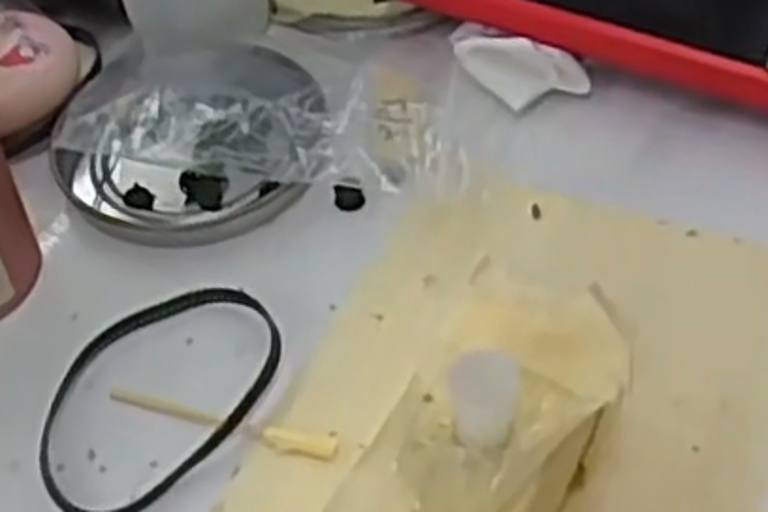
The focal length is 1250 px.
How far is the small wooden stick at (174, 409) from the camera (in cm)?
29.9
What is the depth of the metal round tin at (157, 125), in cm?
36.1
